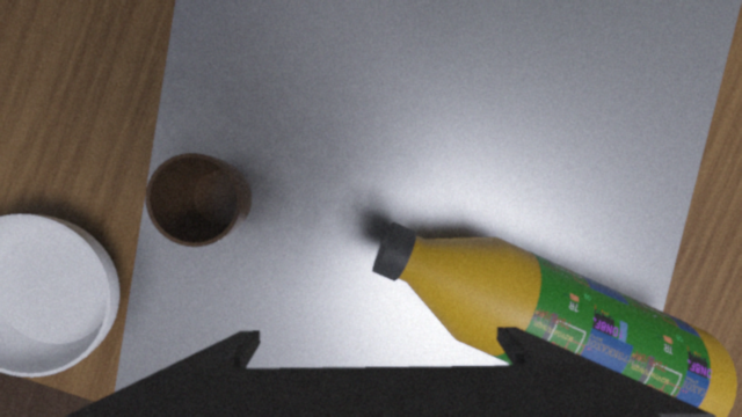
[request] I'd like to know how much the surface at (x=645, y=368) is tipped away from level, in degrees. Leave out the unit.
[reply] 3
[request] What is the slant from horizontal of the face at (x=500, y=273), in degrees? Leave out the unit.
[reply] 37
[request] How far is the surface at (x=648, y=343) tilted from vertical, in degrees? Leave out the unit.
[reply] 64
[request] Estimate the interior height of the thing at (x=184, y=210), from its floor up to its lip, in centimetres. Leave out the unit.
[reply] 3.7
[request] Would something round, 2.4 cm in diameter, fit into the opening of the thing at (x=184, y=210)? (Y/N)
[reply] Y
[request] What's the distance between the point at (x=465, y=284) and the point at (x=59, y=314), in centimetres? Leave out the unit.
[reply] 24.1
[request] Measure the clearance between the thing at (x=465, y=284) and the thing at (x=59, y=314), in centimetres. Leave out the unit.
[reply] 14.6
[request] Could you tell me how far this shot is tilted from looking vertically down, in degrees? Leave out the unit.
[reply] 4
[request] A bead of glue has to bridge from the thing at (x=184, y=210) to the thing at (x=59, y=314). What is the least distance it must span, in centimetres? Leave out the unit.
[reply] 4.5
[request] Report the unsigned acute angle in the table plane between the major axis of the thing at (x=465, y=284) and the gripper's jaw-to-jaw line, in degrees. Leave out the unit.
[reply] 25
